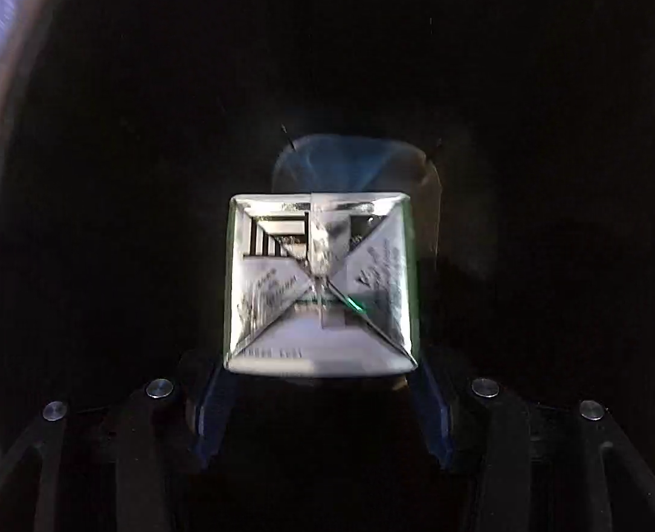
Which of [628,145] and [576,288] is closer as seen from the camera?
[628,145]

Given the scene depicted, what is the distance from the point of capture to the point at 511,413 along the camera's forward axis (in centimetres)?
7.6

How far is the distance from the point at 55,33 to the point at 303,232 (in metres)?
0.117

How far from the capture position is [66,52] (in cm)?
9.6

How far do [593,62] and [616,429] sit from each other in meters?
0.115

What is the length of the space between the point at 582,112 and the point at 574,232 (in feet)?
0.144

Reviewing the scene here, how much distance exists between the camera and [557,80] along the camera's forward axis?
0.113 m

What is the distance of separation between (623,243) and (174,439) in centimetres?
13.4

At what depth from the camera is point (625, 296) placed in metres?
0.084

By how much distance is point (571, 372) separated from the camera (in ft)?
0.345

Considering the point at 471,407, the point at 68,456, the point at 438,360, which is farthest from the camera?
the point at 438,360

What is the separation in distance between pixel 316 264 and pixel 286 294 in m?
0.011

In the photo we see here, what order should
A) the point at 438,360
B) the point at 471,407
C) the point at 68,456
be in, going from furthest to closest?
the point at 438,360 > the point at 471,407 > the point at 68,456

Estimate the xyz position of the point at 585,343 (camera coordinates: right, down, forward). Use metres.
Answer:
(0.085, 0.028, 0.100)

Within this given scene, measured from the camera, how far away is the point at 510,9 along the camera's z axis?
0.388ft

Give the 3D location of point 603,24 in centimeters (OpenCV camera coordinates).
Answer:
(9.4, -7.8, 7.9)

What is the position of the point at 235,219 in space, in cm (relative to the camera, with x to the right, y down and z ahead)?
(-2.6, -1.3, 10.2)

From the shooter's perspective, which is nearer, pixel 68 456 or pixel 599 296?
pixel 68 456

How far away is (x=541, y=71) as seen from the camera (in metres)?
0.121

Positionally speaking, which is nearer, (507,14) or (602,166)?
(602,166)

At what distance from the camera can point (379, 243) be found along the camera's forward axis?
0.103m

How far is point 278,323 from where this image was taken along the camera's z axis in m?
0.099
